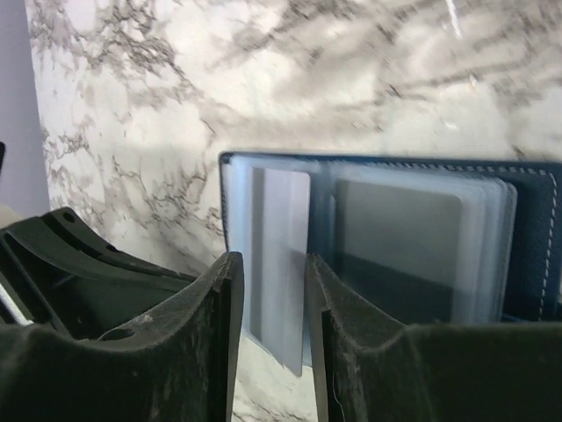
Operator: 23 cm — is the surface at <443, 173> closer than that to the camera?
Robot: yes
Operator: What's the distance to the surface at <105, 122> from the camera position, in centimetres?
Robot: 33.7
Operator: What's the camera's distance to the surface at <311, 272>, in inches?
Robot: 4.8
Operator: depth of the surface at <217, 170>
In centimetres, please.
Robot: 22.5
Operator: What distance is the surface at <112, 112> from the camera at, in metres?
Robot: 0.323
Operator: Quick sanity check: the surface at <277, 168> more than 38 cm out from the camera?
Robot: no
